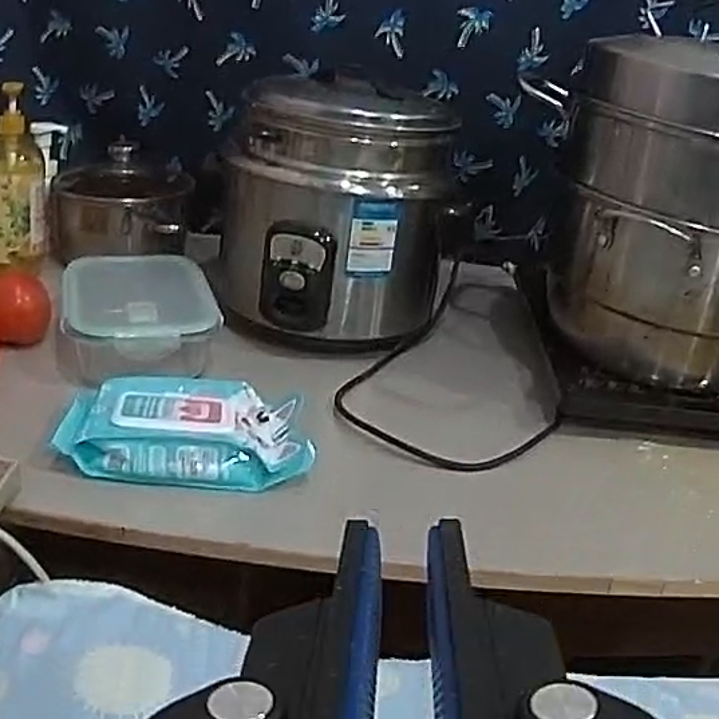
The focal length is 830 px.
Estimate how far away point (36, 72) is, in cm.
102.7
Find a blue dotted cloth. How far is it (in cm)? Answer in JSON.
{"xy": [76, 664], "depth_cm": 44.2}
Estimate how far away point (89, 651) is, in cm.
45.4
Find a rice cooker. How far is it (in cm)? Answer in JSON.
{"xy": [344, 210], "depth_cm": 78.0}
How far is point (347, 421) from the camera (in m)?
0.731
